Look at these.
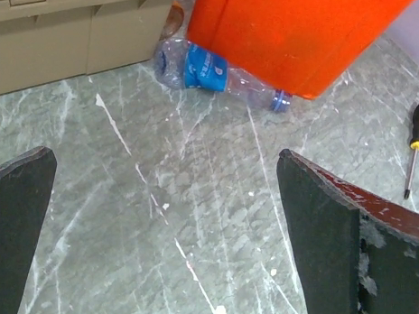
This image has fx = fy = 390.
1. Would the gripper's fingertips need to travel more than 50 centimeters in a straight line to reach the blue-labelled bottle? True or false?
False
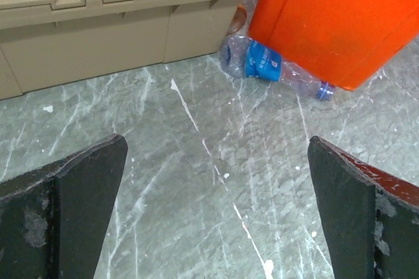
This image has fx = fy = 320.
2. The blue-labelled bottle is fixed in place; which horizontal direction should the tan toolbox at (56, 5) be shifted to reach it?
Right
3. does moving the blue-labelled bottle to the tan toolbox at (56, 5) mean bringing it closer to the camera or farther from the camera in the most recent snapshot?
Closer
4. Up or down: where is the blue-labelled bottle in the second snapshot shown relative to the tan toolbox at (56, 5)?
Down
